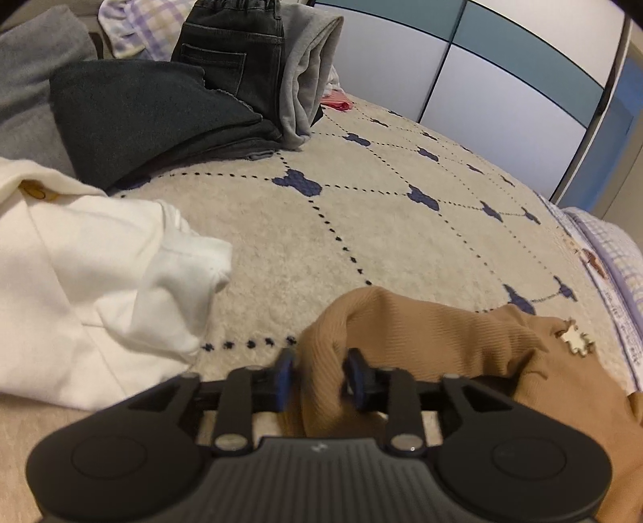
In this picture, how far from the camera is the bed at (382, 241)? No need to be exact. Say it as you would aloud.
Thirty-one centimetres

Compared with the grey garment at (310, 77), is the crumpled white garment at (93, 274) closer to the camera? Answer yes or no.
Yes

Where along the depth axis is the tan ribbed garment at (422, 334), counting from the camera? No need to be exact. Say it as you would aloud.
Seventeen centimetres

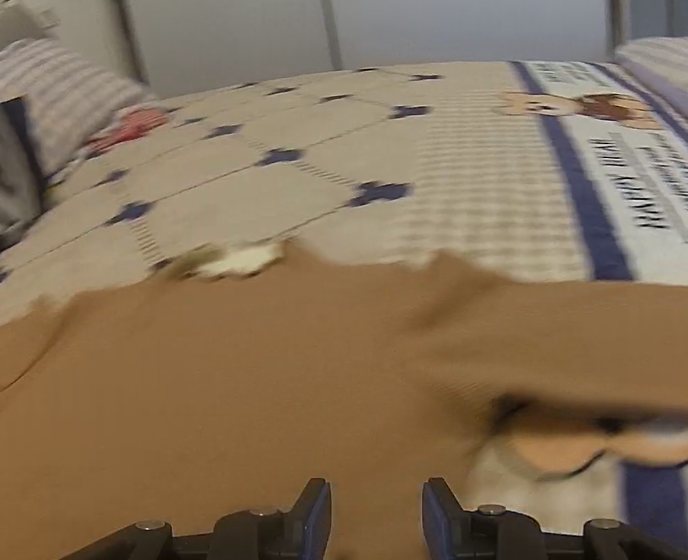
In this picture, how far from the camera is the plaid pillow at (57, 81)? No need to be exact. Say it as you would aloud.
Ninety-two centimetres

Compared with the spot at pixel (622, 233), is the spot at pixel (348, 466) closer to the camera? Answer yes or no.
Yes

Where along the depth axis is the spot at pixel (684, 391), counting from the camera? No need to be exact. Say it as you would aloud.
Twenty centimetres

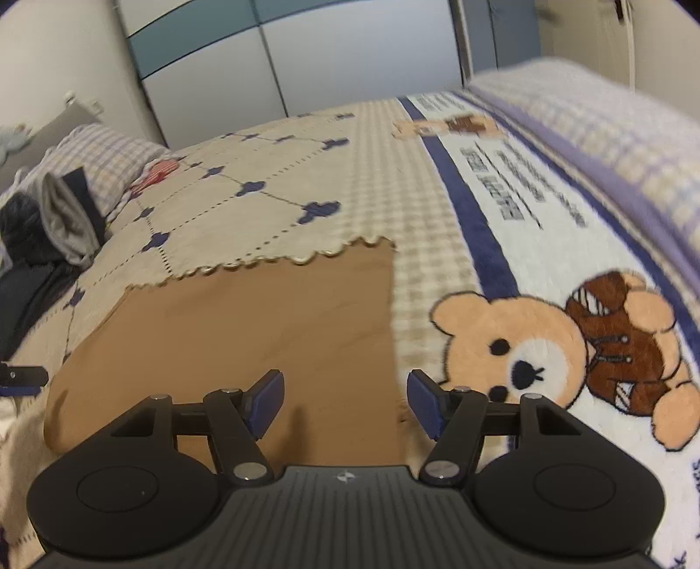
In this picture, how far from the camera is the checked pillow at (100, 149)? No need to be exact. Say it as you would aloud.
Seventy-three centimetres

Compared with the spot at pixel (339, 68), is the spot at pixel (338, 391) closer to the camera? Answer yes or no.
Yes

Where along the depth axis is the spot at pixel (586, 224), counting from the camera? No need to be exact. Say it as you would aloud.
Twenty-nine centimetres

